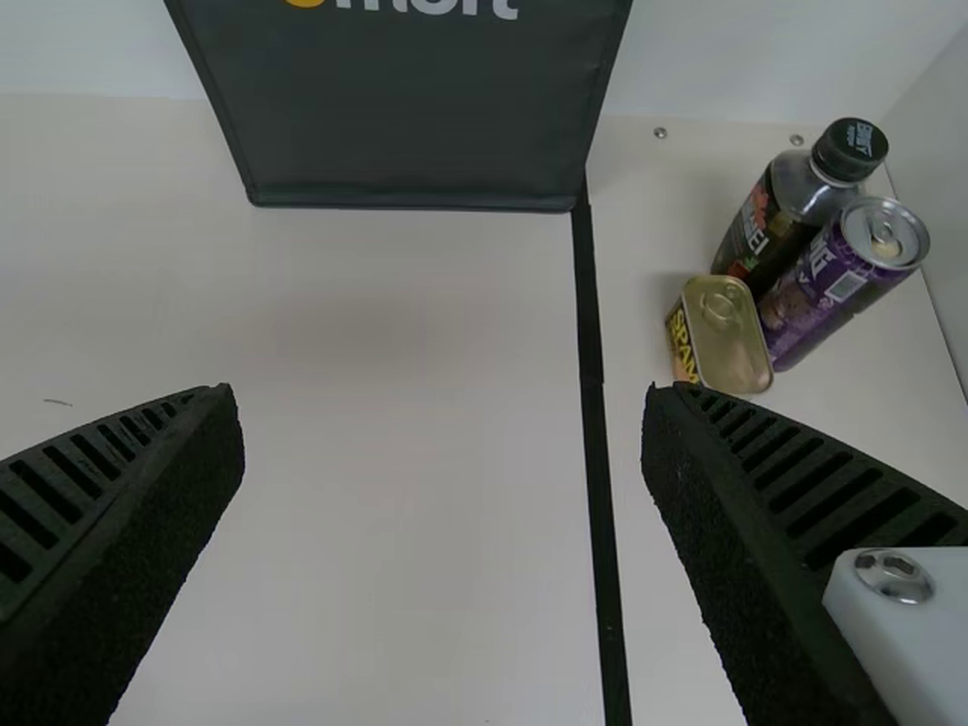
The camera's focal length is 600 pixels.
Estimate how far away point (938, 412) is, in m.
0.48
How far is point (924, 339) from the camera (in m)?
0.51
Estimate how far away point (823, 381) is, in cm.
48.2
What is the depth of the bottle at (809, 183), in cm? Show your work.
Actual span ≈ 14.6 cm
Edge pixels: (722, 273), (870, 122)
Span in pixels = √((870 − 722)² + (273 − 122)²) = 211 px
Depth = focal length × actual span / span in pixels = 600 × 14.6 / 211 = 41.5 cm
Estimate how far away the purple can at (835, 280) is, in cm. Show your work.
Actual span ≈ 5.3 cm
Edge pixels: (809, 247), (860, 311)
Span in pixels = √((860 − 809)² + (311 − 247)²) = 82 px
Depth = focal length × actual span / span in pixels = 600 × 5.3 / 82 = 38.8 cm
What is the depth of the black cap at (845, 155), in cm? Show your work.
Actual span ≈ 4.1 cm
Edge pixels: (830, 176), (870, 123)
Span in pixels = √((870 − 830)² + (176 − 123)²) = 66 px
Depth = focal length × actual span / span in pixels = 600 × 4.1 / 66 = 37.3 cm
